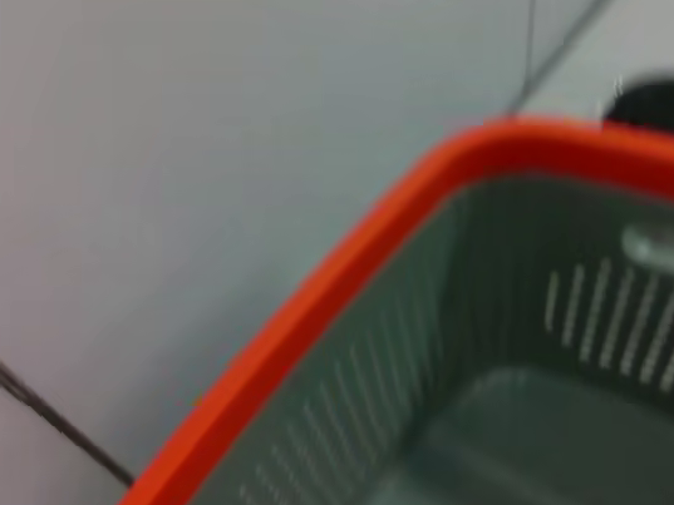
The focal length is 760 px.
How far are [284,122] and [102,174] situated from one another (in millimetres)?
99

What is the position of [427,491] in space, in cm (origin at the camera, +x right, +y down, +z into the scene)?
(4.8, 12.9, 41.1)

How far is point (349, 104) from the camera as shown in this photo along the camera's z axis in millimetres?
370

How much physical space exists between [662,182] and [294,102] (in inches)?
5.88

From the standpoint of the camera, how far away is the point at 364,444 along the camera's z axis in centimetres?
36.9

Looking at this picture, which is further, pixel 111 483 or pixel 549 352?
pixel 549 352

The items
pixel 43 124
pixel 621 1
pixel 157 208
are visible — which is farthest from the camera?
pixel 621 1

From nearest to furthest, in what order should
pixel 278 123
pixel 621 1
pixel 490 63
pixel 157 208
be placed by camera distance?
pixel 157 208 → pixel 278 123 → pixel 490 63 → pixel 621 1

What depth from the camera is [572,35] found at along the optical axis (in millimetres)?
607

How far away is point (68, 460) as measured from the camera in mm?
315

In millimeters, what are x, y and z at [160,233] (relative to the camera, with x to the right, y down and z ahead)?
(-68, -7, 293)

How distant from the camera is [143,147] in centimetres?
26.5

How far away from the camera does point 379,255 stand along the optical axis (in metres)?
0.295

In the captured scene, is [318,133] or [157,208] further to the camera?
[318,133]

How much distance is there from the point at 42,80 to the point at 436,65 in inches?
10.23

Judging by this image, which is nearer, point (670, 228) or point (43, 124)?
point (43, 124)

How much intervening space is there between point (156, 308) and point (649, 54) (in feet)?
1.457

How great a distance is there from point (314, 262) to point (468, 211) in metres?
0.108

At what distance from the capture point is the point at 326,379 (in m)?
0.305

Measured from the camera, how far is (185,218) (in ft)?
0.989

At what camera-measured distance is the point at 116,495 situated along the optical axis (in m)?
0.352

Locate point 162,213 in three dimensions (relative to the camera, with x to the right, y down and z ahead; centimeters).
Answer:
(-6.6, -1.5, 28.9)

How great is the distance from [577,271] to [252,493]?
0.176 metres
